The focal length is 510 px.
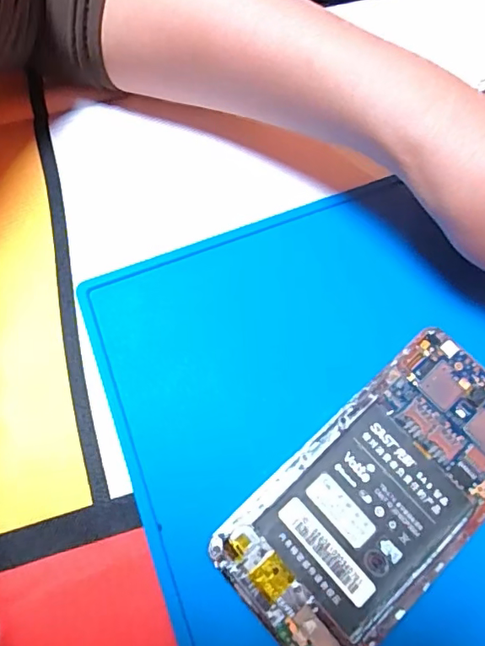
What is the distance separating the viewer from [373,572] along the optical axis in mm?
207

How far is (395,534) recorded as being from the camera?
210mm

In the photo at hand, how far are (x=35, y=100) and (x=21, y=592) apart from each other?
0.247 m

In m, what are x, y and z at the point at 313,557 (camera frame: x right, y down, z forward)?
(0.028, 0.094, 0.208)

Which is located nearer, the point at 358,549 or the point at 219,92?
the point at 358,549

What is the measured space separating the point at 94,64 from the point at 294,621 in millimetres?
266

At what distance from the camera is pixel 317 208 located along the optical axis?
0.261 m

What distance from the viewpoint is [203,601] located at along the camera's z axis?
0.206 metres

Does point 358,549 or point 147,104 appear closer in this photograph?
point 358,549

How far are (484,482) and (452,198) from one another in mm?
117

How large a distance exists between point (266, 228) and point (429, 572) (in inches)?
6.57

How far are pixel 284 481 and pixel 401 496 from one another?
0.049 m

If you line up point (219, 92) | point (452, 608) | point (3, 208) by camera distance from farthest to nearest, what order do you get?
point (3, 208) → point (219, 92) → point (452, 608)

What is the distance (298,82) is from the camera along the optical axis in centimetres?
20.4

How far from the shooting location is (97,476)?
0.736ft

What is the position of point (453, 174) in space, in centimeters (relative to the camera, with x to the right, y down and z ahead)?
(7.7, -5.4, 18.4)

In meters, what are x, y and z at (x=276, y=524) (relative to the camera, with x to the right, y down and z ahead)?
(0.014, 0.082, 0.211)

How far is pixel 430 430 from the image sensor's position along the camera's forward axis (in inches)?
8.66

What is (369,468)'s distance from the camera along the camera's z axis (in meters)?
0.219

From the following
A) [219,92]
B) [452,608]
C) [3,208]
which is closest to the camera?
[452,608]

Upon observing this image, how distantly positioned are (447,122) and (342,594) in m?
0.183

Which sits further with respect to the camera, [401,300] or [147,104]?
[147,104]

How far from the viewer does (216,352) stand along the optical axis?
24.7 cm
